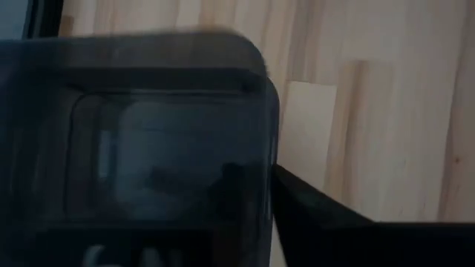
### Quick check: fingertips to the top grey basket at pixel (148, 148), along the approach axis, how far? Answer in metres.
about 0.092 m

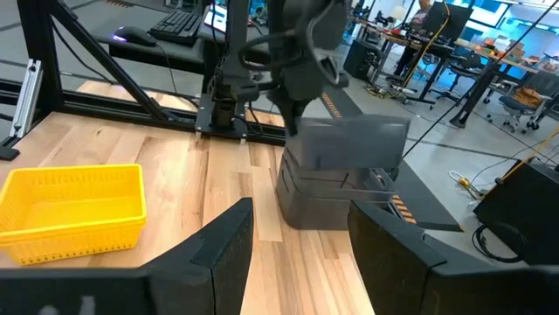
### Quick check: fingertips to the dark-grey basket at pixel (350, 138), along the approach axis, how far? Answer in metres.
about 0.332 m

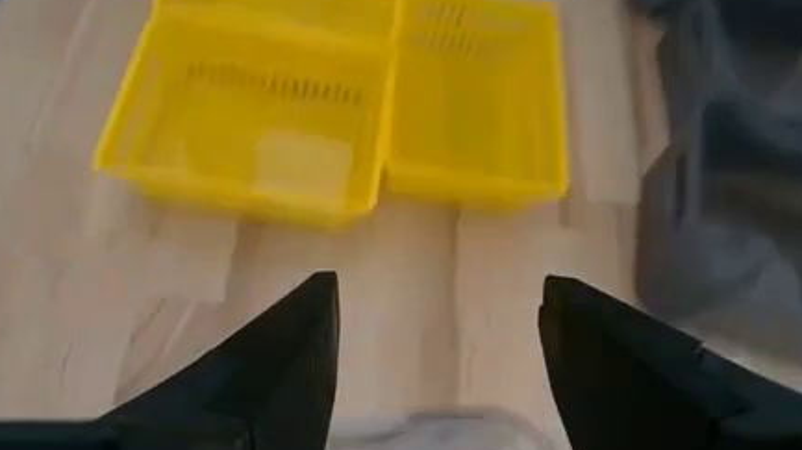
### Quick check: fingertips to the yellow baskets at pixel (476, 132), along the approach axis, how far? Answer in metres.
about 0.325 m

